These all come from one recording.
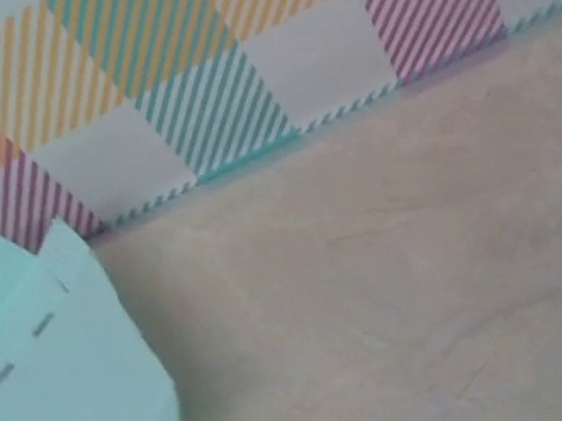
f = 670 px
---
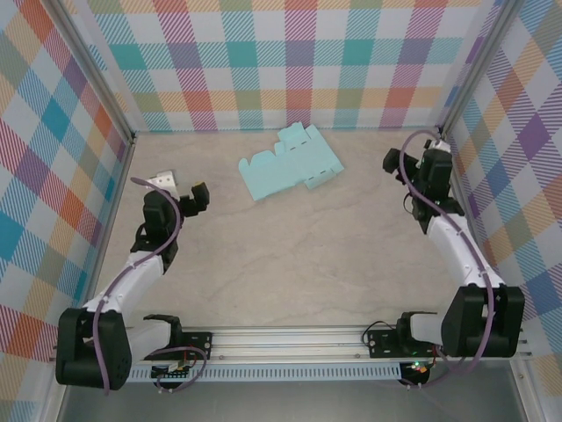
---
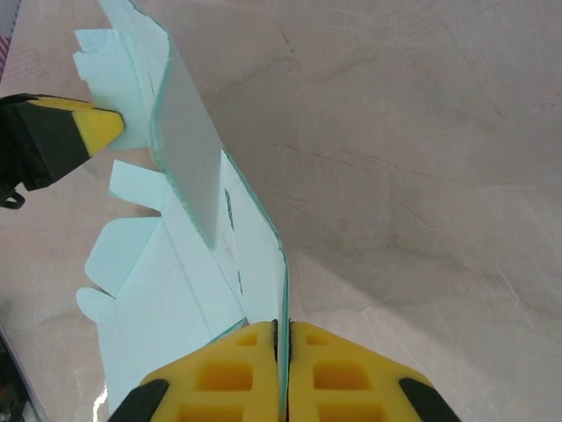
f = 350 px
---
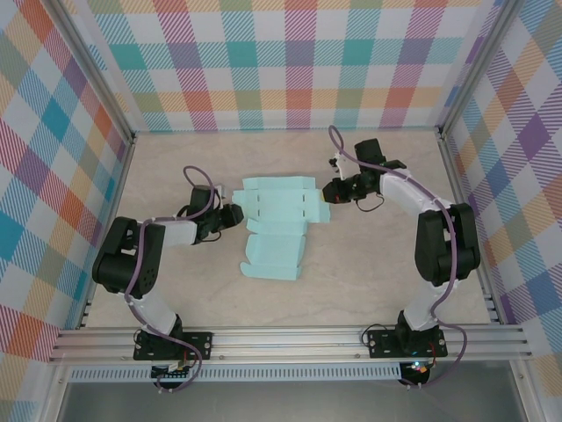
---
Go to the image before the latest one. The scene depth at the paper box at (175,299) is 28 cm.
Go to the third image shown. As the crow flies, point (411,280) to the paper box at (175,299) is 19 cm.
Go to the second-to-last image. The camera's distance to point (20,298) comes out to 44 cm.
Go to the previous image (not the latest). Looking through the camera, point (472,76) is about 17 cm away.
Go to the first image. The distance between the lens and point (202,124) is 50 cm.
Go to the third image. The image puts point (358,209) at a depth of 20 cm.
